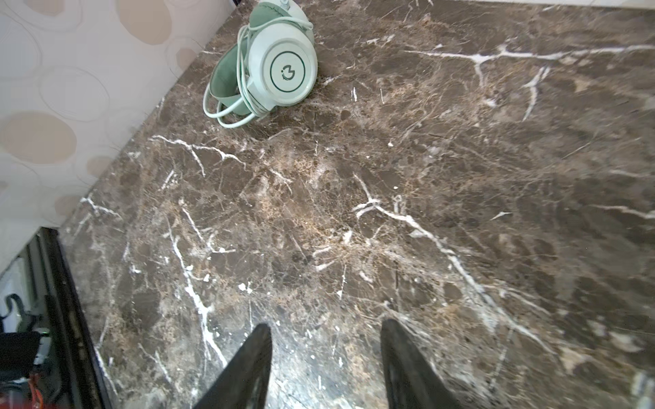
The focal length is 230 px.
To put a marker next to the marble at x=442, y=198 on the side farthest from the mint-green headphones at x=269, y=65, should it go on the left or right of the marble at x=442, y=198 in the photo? right
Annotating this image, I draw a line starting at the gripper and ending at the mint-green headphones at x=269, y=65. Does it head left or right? left
